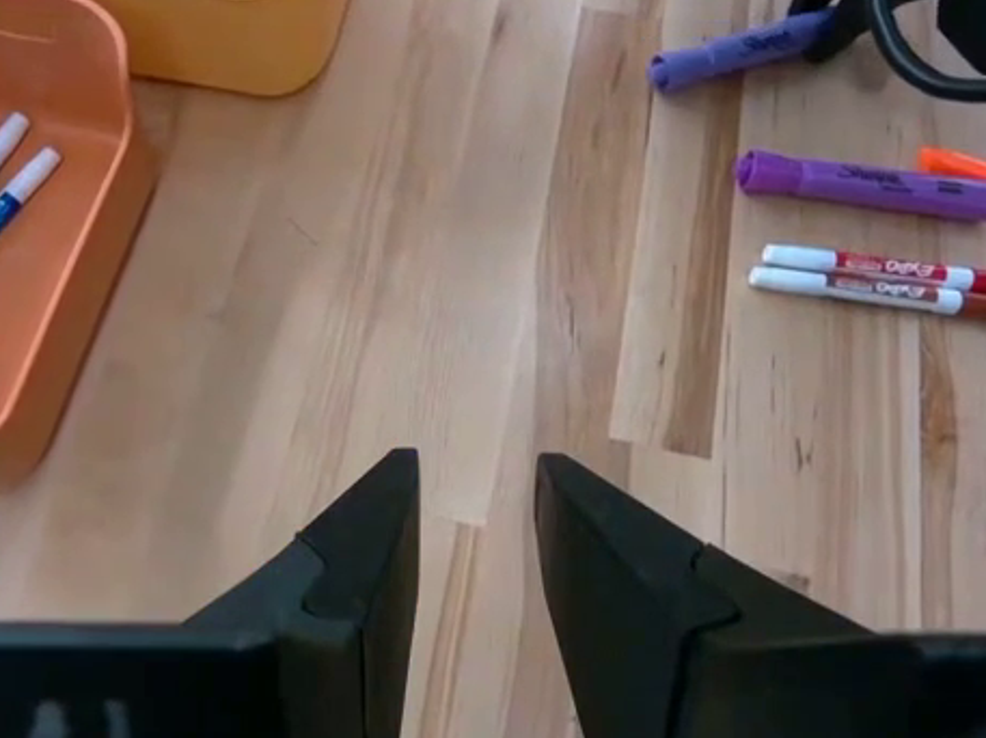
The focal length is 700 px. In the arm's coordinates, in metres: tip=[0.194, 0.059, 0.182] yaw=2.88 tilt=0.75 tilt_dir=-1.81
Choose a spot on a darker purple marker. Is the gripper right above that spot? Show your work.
Darker purple marker: pixel (842, 180)
Where the gripper would land: (465, 596)
Error right in the image ≈ 0.178 m
Error up in the image ≈ 0.180 m
Image right, in the arm's axes = (cos(yaw), sin(yaw)) = (cos(2.88), sin(2.88)) = (-0.966, 0.259)
Image up, in the arm's axes = (-sin(yaw), cos(yaw)) = (-0.259, -0.966)
Move = error right × image right + error up × image up = 0.178 × (-0.966, 0.259) + 0.180 × (-0.259, -0.966) = (-0.219, -0.128) m
Target = tip + move = (0.194, 0.059) + (-0.219, -0.128) = (-0.025, -0.069) m
Length of the move = √((-0.219)² + (-0.128)²) = 0.254 m
Lined up (within 0.02 m)? 0.254 ≥ 0.02, so no
